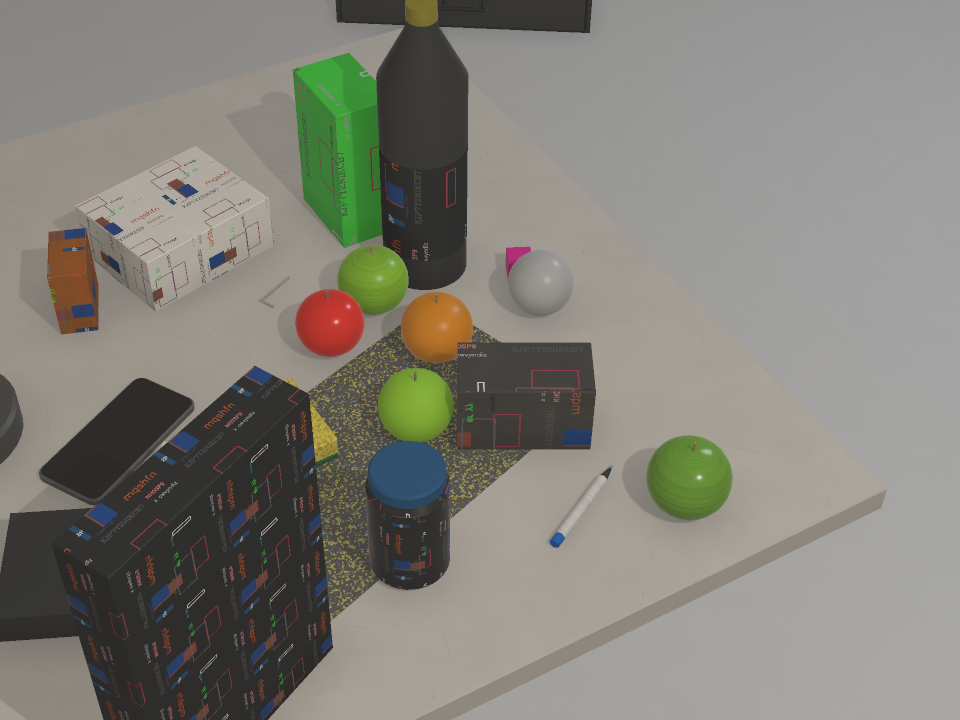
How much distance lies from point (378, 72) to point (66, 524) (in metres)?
0.507

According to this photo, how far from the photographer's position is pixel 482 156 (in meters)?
1.701

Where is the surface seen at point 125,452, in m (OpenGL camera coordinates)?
(-0.325, -0.085, -1.351)

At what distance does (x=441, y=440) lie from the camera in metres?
1.378

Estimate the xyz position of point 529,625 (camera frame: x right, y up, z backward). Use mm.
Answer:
(41, -222, -1228)

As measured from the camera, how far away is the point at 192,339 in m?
1.473

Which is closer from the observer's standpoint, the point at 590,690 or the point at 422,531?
the point at 422,531

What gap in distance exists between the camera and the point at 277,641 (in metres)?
1.116

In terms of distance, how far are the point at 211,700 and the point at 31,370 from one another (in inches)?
19.87

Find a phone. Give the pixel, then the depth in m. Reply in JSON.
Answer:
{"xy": [116, 440], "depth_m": 1.361}

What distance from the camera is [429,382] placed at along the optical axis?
134.3 centimetres

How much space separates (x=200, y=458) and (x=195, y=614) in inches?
4.49

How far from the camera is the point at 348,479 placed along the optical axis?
134.1 cm

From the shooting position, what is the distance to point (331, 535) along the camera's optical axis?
1.294 metres

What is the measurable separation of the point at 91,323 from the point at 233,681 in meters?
0.519

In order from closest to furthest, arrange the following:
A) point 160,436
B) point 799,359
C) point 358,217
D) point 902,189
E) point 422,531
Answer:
1. point 422,531
2. point 160,436
3. point 358,217
4. point 799,359
5. point 902,189

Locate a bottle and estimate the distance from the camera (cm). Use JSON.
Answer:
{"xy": [424, 150], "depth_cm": 140.8}

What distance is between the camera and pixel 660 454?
128.9 cm

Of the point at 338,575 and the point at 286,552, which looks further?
the point at 338,575
